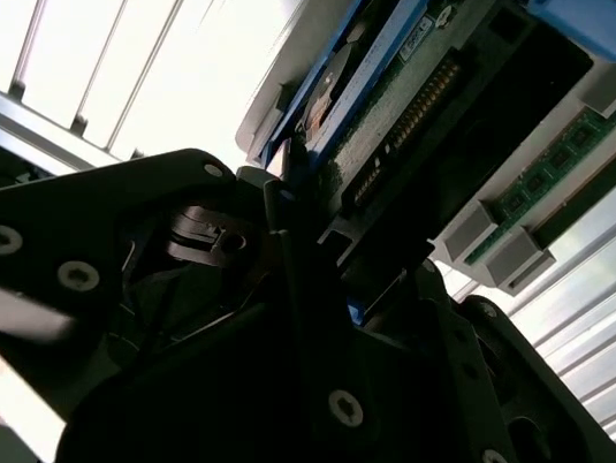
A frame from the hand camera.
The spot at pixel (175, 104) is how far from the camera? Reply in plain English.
It's roughly 263 millimetres from the lens.
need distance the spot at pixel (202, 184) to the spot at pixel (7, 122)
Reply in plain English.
Somewhere around 242 millimetres.
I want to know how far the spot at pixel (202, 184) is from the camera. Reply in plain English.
About 103 millimetres.
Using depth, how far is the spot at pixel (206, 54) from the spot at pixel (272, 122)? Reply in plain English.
My estimate is 55 millimetres.
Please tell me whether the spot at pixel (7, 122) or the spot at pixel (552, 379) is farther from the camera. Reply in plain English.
The spot at pixel (7, 122) is further.
